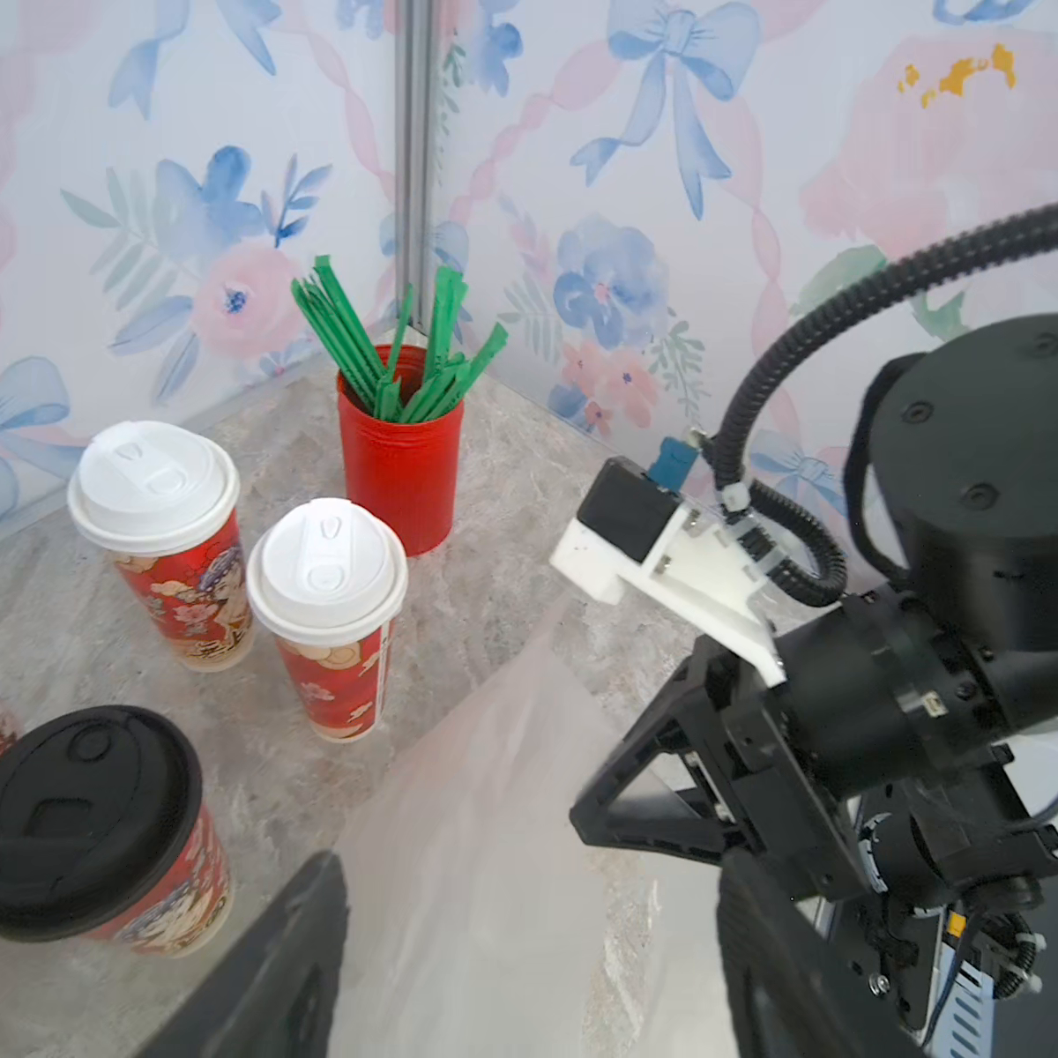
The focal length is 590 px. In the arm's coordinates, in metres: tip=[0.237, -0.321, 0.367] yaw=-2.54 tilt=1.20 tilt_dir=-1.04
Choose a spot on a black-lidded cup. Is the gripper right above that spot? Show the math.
Black-lidded cup: at (86, 850)
Going straight down, the gripper lands at: (442, 1041)
Error right in the picture ≈ -0.151 m
Error up in the picture ≈ 0.043 m
Picture right, in the arm's axes = (cos(yaw), sin(yaw)) = (cos(-2.54), sin(-2.54)) = (-0.824, -0.566)
Picture up, in the arm's axes = (-sin(yaw), cos(yaw)) = (0.566, -0.824)
Move = error right × picture right + error up × picture up = -0.151 × (-0.824, -0.566) + 0.043 × (0.566, -0.824) = (0.149, 0.050) m
Target = tip + move = (0.237, -0.321) + (0.149, 0.050) = (0.386, -0.271) m
Length of the move = √(0.149² + 0.050²) = 0.157 m
Lined up (within 0.02 m)? 0.157 ≥ 0.02, so no
